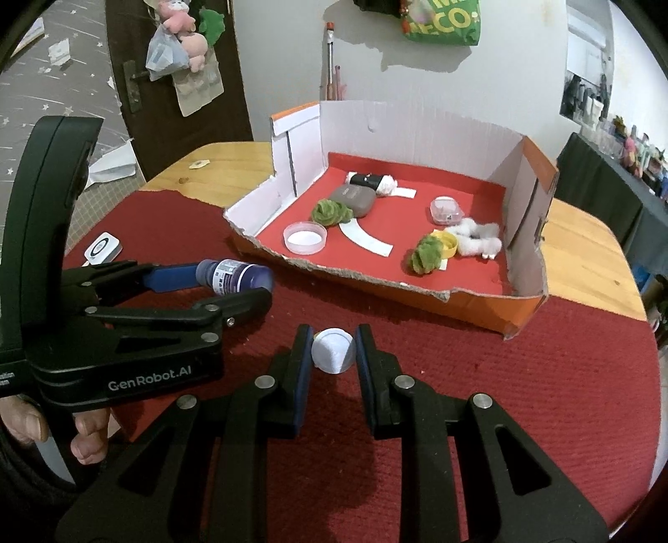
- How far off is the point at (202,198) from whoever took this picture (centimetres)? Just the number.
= 36.3
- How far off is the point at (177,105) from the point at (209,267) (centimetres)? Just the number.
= 129.0
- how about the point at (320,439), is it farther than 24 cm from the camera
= nope
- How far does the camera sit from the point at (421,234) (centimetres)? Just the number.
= 26.1
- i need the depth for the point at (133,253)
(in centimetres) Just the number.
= 28.0
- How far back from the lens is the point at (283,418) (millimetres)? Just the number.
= 65
